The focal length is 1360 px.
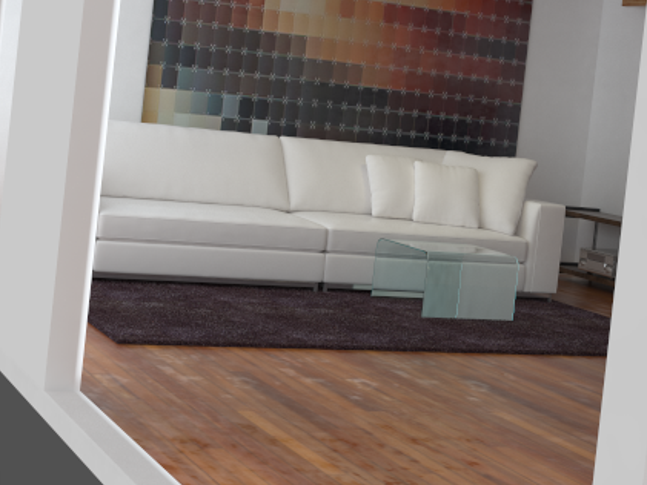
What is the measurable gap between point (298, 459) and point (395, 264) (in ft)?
11.5

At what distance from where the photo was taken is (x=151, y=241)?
7.08 m

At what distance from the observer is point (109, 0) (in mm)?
3839

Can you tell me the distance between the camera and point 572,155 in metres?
9.86

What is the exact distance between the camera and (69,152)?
386 cm

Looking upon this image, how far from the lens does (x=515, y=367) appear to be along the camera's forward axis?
607 centimetres

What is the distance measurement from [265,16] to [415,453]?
482 cm

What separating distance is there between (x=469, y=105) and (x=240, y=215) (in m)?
2.66

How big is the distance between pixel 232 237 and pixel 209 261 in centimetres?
18

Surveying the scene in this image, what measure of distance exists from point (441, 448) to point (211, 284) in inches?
120

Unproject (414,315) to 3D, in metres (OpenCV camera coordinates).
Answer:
(0.46, 0.37, 7.07)

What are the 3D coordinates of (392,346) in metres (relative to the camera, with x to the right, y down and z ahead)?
(0.30, 0.46, 6.14)

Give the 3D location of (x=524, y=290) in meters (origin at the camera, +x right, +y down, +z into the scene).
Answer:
(1.18, 0.28, 8.11)

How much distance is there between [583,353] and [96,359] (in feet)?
8.18

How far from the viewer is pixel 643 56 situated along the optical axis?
1.59 meters

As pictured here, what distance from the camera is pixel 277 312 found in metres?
6.68

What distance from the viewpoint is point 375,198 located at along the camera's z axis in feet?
26.5

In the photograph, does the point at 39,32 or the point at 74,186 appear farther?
the point at 39,32

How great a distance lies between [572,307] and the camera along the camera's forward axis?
8.07 m
